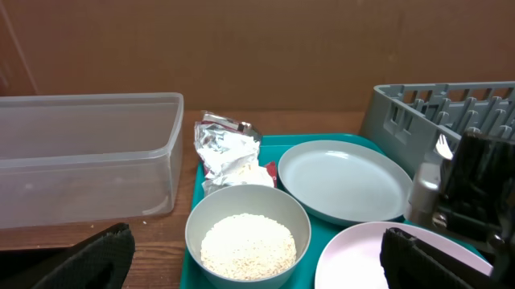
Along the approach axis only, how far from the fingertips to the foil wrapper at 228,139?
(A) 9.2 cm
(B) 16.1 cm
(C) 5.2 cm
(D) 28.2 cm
D
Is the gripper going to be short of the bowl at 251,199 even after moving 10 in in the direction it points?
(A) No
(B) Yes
A
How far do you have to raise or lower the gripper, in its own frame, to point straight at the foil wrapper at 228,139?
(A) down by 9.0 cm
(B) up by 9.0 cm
A
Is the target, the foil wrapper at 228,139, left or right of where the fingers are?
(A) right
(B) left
B
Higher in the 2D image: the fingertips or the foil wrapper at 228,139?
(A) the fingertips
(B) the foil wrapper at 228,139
B
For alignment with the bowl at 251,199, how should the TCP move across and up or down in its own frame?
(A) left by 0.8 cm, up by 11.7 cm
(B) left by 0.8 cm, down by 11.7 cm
B
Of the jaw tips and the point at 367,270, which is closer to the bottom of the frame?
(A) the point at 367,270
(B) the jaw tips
A
